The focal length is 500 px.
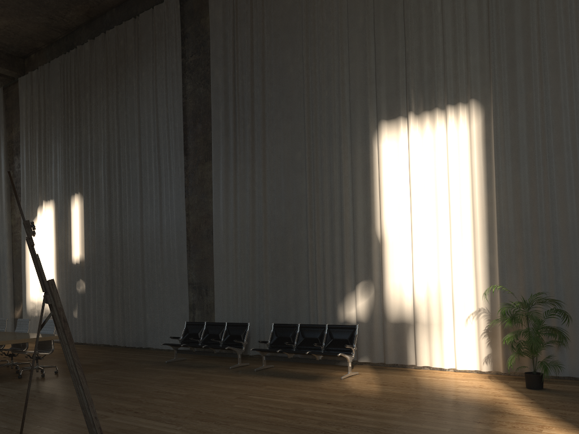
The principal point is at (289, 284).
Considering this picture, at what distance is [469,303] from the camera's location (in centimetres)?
805

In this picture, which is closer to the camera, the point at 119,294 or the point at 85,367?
the point at 85,367

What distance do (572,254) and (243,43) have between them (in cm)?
788

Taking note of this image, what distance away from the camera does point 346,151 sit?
9379 mm

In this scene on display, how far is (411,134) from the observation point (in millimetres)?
8536

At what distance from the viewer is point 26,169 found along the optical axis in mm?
16105

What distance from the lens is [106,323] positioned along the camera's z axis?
538 inches

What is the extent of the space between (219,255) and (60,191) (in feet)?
22.5

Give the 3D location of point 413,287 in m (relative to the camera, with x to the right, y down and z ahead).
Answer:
(2.13, 0.06, 8.53)

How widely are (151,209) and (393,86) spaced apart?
6.75 meters

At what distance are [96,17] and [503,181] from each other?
40.7ft

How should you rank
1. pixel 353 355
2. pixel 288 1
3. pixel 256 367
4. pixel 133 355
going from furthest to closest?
pixel 133 355
pixel 288 1
pixel 256 367
pixel 353 355

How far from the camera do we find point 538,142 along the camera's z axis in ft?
24.5

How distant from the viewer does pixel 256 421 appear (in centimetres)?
551

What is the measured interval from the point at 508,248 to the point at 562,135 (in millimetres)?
1788

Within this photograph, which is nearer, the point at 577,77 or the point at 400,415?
the point at 400,415

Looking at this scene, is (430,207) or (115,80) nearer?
(430,207)

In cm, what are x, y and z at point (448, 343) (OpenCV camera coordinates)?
(264, 99, 827)

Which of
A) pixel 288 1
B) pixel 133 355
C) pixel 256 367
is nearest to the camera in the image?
pixel 256 367

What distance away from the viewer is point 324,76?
9.63 meters

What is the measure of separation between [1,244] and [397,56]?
14680 mm

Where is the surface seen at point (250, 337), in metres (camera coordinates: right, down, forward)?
(-0.84, 1.15, 10.64)

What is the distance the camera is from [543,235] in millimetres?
7418
